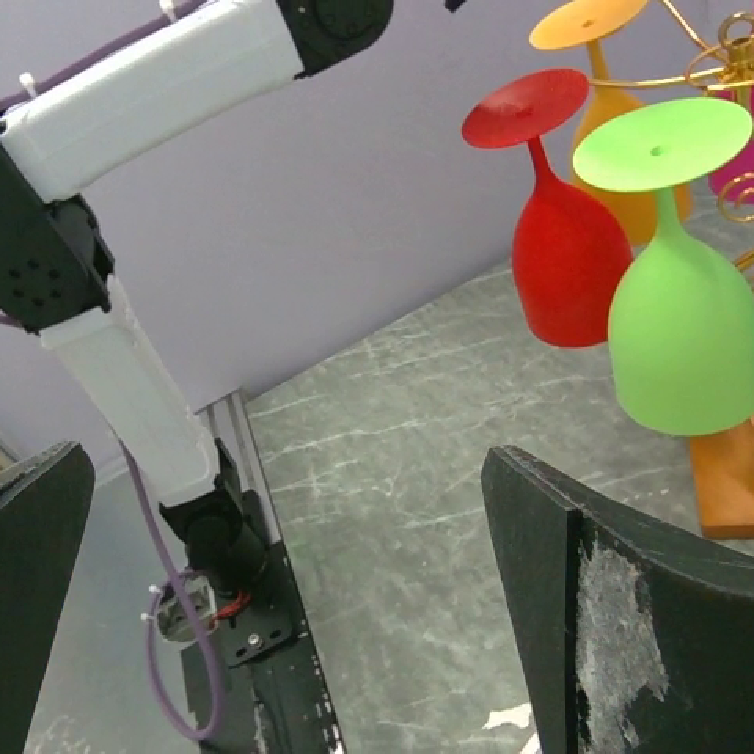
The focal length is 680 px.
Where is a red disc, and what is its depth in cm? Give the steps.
Pixel: (528, 109)
Edges: (466, 139), (586, 78)
Apparent span = √((586 − 466)² + (139 − 78)²) = 135 px
Real span ≈ 7.5 cm
Distance from the camera = focal length × real span ÷ apparent span = 680 × 7.5 ÷ 135 = 37.8 cm
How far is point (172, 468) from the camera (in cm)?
55.4
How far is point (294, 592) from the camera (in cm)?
63.9
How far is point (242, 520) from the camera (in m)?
0.613
